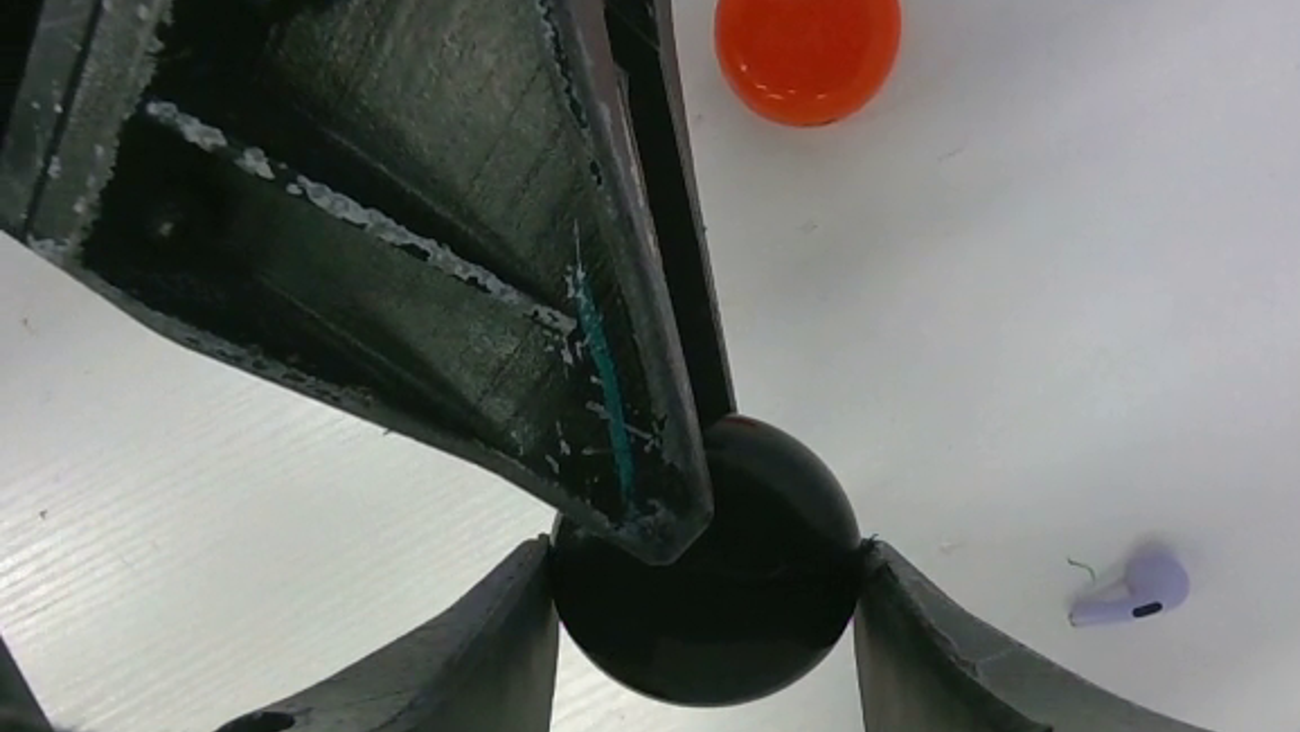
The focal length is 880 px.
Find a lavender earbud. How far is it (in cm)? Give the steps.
Pixel: (1154, 579)
Edge pixels: (1102, 622), (1179, 563)
Size in pixels = sqrt((1179 - 1102)^2 + (622 - 563)^2) = 97 px
Physical size: about 2.7 cm
Depth = focal length * physical size / size in pixels = 880 * 2.7 / 97 = 24.5 cm
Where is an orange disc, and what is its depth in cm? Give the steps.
Pixel: (807, 10)
Edge pixels: (715, 27), (900, 27)
Size in pixels = 900 - 715 = 185 px
Physical size: about 4.8 cm
Depth = focal length * physical size / size in pixels = 880 * 4.8 / 185 = 22.8 cm
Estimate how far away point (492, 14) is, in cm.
8.6
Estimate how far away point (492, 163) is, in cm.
9.4
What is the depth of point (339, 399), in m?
0.11
